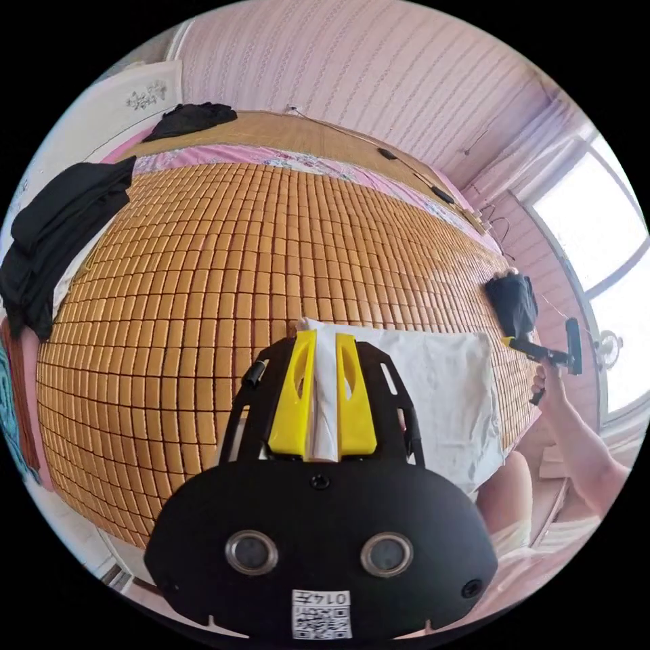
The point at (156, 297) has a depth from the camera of 8.8 inches.
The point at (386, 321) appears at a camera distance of 13.9 inches.
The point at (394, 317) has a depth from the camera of 14.3 inches.
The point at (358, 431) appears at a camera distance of 2.6 inches.
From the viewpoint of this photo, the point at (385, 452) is 2.3 inches away.
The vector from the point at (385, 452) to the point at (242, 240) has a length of 14.4 inches.
